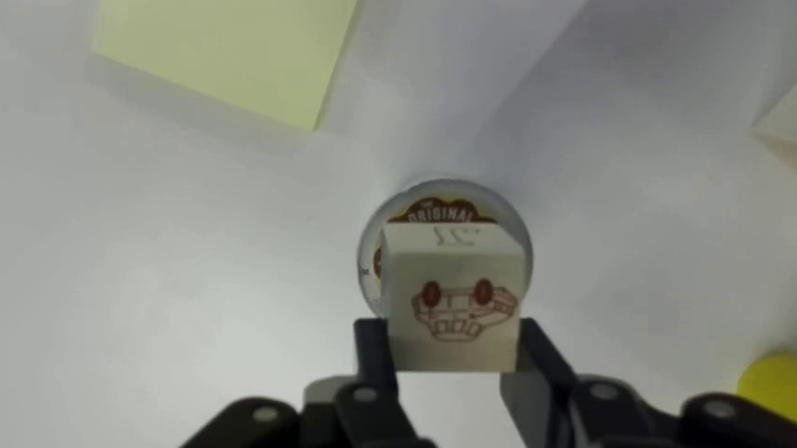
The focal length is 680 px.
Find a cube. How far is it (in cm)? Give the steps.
Location: (455, 265)
Opposite edges: (453, 370), (455, 224)
Size in the image = √((455 - 453)² + (370 - 224)²) = 146 px
Real size ≈ 3.5 cm
Depth = focal length × real size / size in the image = 680 × 3.5 / 146 = 16.3 cm
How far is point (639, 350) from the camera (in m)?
0.24
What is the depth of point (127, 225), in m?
0.25
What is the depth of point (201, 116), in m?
0.23
